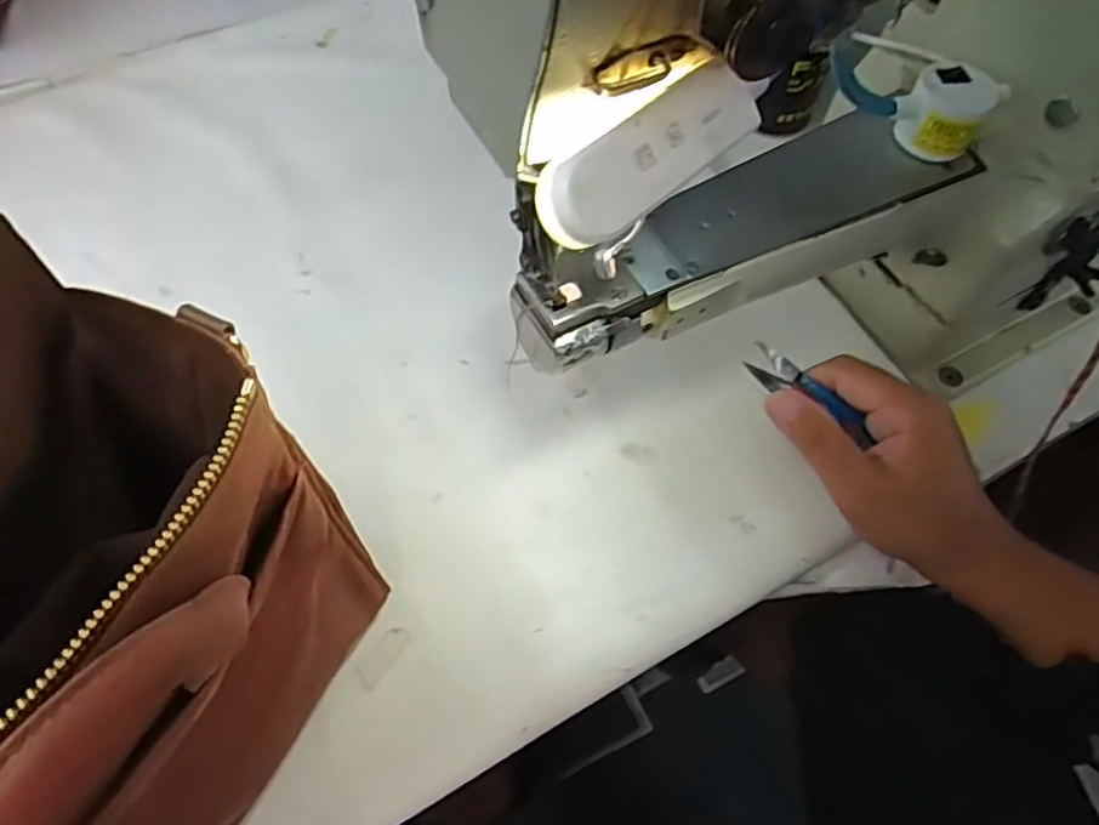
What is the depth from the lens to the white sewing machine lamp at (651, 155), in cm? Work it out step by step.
Edges: (541, 225), (766, 82)
Actual span across the view ≈ 7.3 cm
Span in the image = √((766 − 541)² + (225 − 82)²) = 267 px
Focal length ≈ 760 px
Distance from the camera = focal length × actual span ÷ span in the image = 760 × 7.3 ÷ 267 = 20.8 cm
